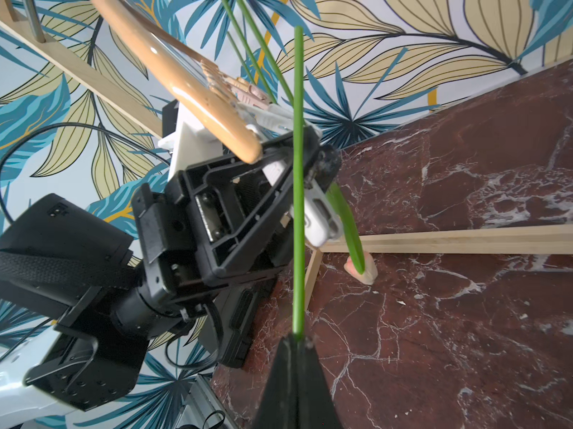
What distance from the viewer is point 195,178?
14.3 centimetres

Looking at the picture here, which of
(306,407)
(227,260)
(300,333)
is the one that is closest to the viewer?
(306,407)

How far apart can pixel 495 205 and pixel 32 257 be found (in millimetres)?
502

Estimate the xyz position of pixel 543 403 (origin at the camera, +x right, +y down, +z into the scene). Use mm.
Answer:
(249, 170, 228)

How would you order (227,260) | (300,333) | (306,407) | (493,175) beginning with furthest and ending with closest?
(493,175), (227,260), (300,333), (306,407)

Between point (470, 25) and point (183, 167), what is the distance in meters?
0.55

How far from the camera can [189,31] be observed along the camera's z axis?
2.204 ft

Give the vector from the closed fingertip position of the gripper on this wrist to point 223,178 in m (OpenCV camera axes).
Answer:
(-0.040, -0.069, 0.047)

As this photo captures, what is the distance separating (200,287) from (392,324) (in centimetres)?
34.1

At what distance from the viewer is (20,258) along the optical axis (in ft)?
0.47

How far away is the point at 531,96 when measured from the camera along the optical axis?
387 millimetres

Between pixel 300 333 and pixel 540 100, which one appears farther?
pixel 540 100

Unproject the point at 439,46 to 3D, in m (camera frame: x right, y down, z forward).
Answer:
(0.303, -0.309, 0.463)

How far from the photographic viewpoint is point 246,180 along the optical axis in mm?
165

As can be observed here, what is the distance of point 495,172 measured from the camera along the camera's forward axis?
1.216 ft

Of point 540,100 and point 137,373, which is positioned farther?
point 540,100

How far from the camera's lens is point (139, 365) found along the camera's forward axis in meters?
0.20

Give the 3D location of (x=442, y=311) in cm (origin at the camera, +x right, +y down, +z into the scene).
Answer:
(21.7, 12.6, 33.1)

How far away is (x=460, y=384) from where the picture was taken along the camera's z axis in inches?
11.06

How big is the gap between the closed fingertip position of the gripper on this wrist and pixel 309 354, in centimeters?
1.5

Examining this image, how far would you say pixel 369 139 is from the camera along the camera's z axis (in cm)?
67.5

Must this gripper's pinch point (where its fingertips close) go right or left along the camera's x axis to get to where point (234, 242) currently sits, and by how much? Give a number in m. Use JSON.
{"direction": "left", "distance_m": 0.030}

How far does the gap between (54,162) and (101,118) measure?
14.3cm

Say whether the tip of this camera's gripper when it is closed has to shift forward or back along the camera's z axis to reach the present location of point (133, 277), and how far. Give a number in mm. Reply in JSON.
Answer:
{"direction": "forward", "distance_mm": 86}

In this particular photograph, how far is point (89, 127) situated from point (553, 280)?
0.88 m

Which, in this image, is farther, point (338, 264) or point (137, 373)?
point (338, 264)

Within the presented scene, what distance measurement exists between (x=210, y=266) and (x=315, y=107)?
2.226 feet
